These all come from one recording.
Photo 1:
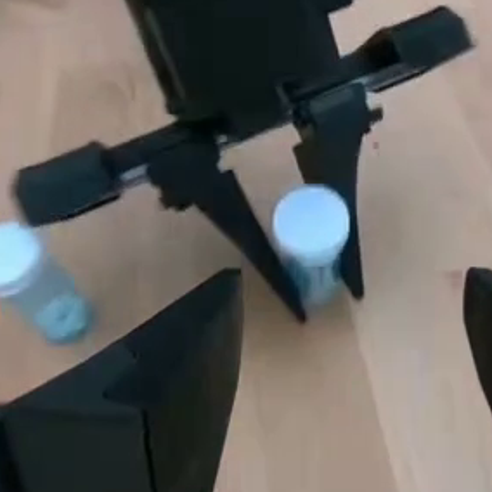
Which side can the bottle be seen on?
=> left
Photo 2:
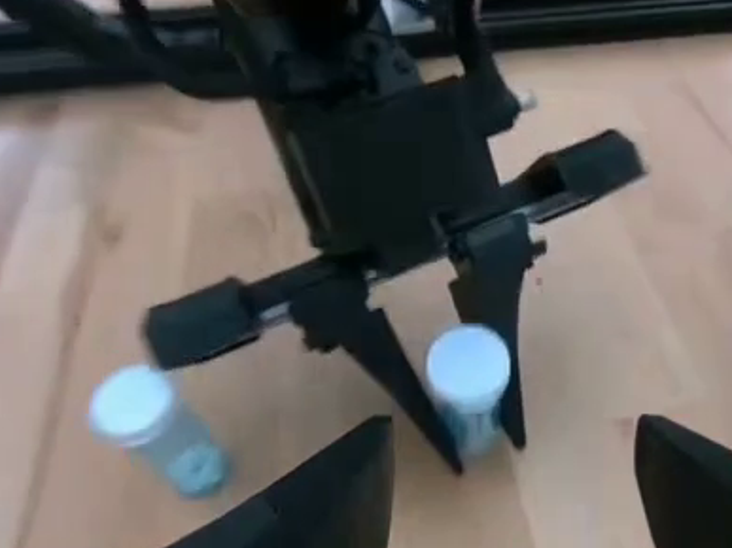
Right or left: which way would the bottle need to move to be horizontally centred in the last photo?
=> right
